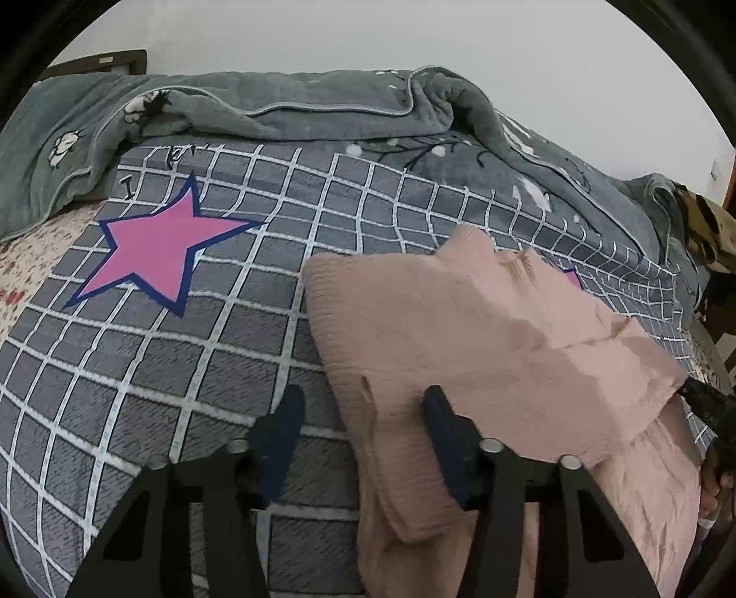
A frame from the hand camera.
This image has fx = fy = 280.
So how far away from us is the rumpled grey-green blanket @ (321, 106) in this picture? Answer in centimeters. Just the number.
28

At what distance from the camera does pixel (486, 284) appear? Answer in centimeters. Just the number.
23

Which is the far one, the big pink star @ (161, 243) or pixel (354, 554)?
big pink star @ (161, 243)

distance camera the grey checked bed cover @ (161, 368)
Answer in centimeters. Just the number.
12

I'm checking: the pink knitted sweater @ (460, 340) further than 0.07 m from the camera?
yep

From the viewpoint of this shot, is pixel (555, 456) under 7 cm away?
nope

